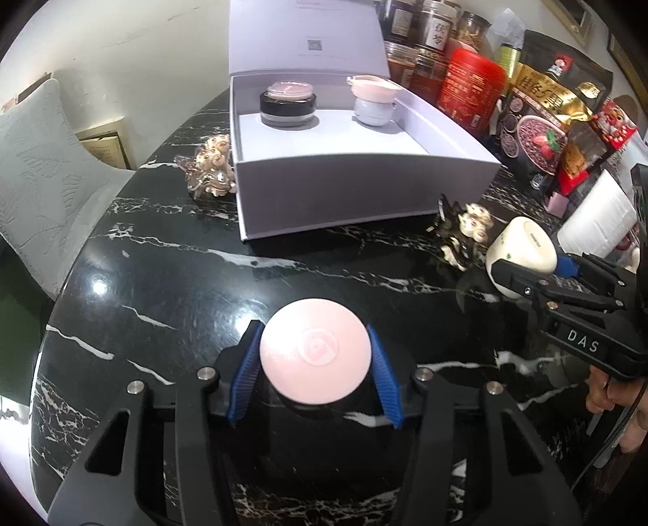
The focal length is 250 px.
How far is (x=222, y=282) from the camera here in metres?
0.141

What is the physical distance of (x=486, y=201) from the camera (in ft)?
0.738

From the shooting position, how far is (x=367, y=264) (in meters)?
0.159

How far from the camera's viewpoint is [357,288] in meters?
0.148

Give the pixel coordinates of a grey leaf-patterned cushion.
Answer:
(37, 162)

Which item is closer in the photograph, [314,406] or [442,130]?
[314,406]

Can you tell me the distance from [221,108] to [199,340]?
325mm

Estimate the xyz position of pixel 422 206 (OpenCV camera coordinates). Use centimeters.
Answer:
(8.5, -4.3, 18.5)

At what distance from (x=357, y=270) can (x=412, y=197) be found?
72 mm

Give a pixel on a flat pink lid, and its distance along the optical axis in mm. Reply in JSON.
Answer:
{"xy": [315, 366], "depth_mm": 96}

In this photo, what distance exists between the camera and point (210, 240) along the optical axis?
15.7cm

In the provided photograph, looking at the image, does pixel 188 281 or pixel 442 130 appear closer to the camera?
pixel 188 281

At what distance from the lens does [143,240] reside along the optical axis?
0.497 feet

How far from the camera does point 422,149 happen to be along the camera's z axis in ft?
0.854

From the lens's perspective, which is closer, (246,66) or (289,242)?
(289,242)

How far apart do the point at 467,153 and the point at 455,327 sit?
17.4 centimetres

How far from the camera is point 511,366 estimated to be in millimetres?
121

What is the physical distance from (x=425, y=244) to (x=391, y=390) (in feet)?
0.420

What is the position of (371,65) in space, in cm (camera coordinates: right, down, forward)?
(7.8, -27.3, 26.5)
